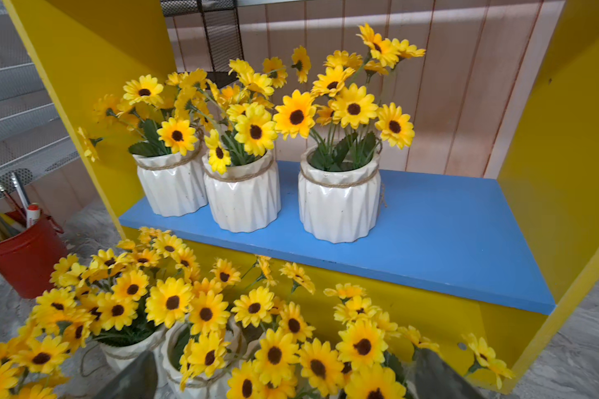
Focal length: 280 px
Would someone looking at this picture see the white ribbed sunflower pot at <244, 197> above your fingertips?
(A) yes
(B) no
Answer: A
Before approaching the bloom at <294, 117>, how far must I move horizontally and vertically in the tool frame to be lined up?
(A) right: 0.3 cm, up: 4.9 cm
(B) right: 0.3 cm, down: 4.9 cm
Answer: A
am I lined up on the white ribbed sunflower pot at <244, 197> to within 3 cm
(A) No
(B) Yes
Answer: A
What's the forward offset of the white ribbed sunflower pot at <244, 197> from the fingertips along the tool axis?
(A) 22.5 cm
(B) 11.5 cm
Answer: A
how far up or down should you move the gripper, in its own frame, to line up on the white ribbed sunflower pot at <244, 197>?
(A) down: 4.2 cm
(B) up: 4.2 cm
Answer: A
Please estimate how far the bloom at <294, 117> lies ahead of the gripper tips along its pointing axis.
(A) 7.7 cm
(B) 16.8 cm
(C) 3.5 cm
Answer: B
